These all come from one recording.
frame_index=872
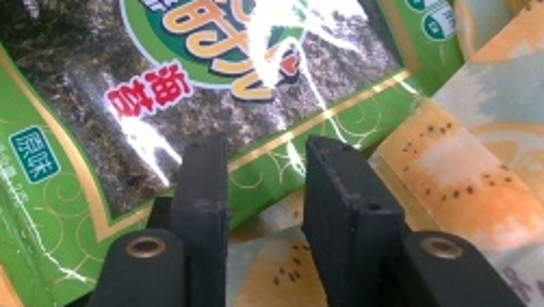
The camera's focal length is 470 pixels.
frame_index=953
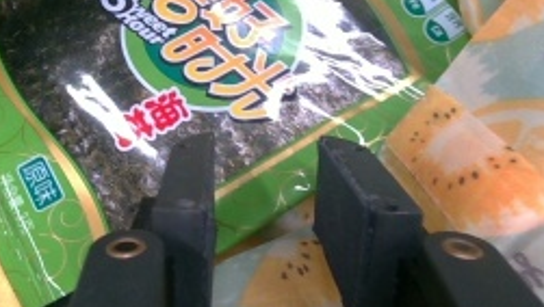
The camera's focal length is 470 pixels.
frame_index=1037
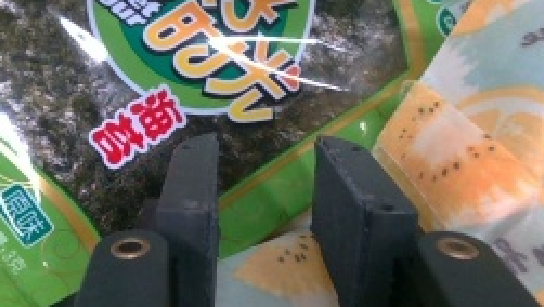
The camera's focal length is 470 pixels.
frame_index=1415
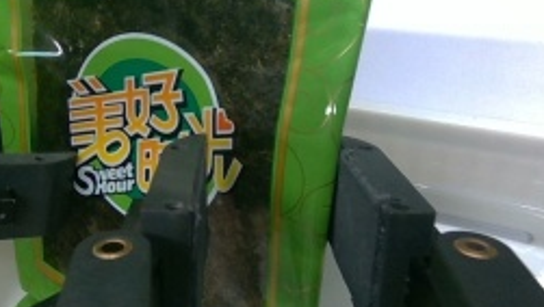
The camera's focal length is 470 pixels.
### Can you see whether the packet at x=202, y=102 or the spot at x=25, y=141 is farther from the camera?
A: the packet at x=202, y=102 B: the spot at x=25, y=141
B: the spot at x=25, y=141

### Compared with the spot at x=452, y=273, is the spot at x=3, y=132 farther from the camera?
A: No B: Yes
B: Yes

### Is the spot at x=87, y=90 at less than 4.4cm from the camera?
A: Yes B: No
B: No

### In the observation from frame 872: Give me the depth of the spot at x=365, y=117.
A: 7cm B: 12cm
B: 12cm

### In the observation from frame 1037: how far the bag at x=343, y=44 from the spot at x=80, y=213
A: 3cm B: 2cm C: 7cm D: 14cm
C: 7cm

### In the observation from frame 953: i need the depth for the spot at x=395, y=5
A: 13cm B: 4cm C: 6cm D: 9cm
A: 13cm

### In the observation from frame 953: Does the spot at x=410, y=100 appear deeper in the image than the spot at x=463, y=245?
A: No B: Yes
B: Yes

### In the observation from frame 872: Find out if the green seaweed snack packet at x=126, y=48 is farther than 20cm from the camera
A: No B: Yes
A: No

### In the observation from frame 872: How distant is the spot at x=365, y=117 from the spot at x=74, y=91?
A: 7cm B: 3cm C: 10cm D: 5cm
A: 7cm

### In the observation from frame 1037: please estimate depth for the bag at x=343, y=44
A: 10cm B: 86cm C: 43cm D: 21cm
A: 10cm

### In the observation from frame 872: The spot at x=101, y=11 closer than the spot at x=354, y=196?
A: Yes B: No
B: No

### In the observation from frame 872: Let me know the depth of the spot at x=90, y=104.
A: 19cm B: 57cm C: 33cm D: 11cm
D: 11cm

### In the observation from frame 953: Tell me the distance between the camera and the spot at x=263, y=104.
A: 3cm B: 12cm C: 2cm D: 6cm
B: 12cm

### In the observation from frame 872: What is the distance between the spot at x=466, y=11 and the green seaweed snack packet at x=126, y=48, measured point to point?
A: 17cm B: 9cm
B: 9cm

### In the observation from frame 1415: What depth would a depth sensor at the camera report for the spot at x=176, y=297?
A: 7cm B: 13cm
A: 7cm

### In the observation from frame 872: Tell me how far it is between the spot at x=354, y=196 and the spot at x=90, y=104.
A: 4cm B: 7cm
B: 7cm

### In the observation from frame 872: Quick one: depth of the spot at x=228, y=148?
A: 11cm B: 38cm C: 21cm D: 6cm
A: 11cm

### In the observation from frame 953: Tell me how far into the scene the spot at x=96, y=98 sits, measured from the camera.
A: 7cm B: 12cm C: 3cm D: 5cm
B: 12cm

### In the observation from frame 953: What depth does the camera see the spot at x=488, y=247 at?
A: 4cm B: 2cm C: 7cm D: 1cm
C: 7cm

